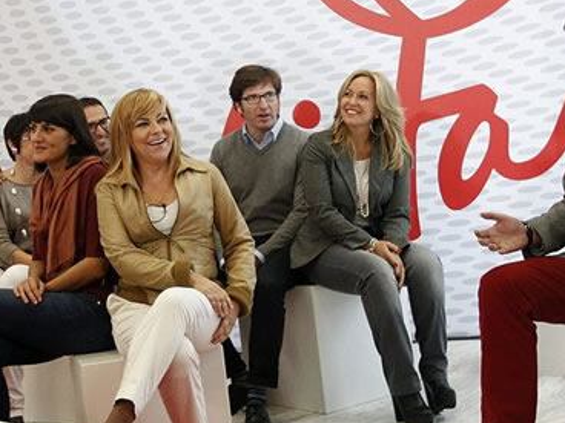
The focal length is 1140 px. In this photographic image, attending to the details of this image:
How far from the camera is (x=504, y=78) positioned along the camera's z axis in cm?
575

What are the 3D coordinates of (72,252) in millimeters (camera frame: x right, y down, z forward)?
(-723, 141, 3916)

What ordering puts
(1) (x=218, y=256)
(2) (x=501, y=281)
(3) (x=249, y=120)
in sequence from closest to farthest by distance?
(2) (x=501, y=281), (1) (x=218, y=256), (3) (x=249, y=120)

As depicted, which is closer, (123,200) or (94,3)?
(123,200)

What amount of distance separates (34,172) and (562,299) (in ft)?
8.10

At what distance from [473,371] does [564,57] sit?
5.38 feet

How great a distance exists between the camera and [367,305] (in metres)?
4.44

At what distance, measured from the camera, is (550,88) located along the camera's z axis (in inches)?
224

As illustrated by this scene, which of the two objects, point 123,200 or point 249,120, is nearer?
point 123,200

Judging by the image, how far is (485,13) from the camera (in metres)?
5.76

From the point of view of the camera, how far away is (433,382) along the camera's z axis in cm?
440

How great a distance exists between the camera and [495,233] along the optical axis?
11.6 feet

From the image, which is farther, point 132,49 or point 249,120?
point 132,49

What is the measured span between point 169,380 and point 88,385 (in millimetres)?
328

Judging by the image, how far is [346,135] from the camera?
15.7 ft

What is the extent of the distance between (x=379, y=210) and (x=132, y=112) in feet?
4.70

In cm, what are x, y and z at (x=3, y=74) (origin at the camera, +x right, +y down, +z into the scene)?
(-156, -77, 629)

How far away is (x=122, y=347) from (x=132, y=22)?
118 inches

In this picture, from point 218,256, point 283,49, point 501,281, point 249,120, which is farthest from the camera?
point 283,49

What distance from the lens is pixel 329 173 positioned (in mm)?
4774

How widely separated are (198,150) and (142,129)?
2398 mm

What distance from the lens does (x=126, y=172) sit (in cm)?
376

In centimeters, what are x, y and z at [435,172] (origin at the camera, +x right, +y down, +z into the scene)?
(77, -20, 584)
